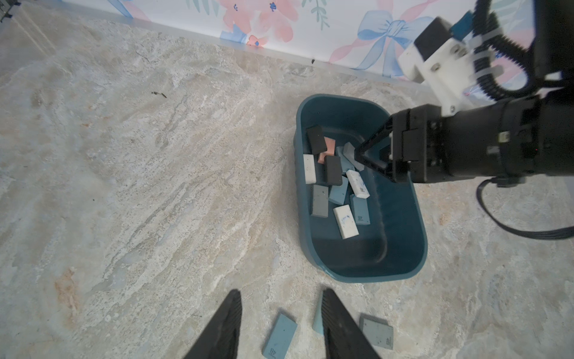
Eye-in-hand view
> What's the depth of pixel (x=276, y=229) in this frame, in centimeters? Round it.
29 cm
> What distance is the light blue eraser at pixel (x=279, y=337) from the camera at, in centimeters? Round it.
23 cm
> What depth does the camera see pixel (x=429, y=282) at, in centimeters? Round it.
31 cm
